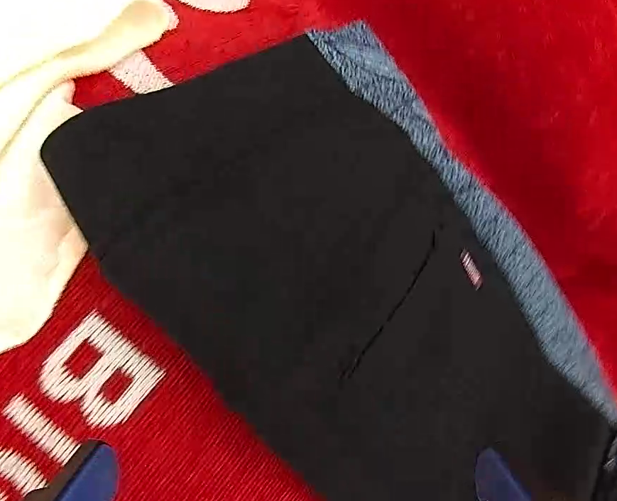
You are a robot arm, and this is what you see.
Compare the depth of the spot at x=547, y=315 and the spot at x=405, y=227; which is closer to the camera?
spot at x=405, y=227
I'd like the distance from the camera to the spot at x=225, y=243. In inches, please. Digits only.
5.7
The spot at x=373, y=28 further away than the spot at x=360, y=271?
Yep.
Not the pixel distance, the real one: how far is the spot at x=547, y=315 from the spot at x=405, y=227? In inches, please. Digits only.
5.1
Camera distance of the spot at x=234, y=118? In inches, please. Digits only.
6.5
